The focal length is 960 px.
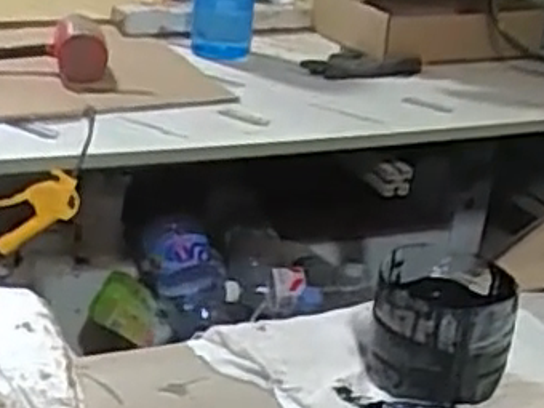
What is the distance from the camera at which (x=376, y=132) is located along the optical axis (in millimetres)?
1450

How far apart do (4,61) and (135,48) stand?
0.343 metres

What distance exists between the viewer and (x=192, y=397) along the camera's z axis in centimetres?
70.7

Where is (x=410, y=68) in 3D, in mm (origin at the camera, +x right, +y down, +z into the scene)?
(233, -229, 1680)

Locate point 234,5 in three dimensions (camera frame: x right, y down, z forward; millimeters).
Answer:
(-72, -362, 1795)

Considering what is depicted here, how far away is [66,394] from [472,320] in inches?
11.45

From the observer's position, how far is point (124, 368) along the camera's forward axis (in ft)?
2.397

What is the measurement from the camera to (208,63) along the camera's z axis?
175.2 cm

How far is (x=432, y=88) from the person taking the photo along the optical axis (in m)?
1.695

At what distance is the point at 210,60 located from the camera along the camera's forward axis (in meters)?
1.748

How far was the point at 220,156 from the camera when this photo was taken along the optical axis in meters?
1.320

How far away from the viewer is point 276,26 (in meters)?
1.890

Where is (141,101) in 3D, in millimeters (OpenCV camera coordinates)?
(-199, -154, 1456)

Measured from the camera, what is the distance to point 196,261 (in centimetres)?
159.0
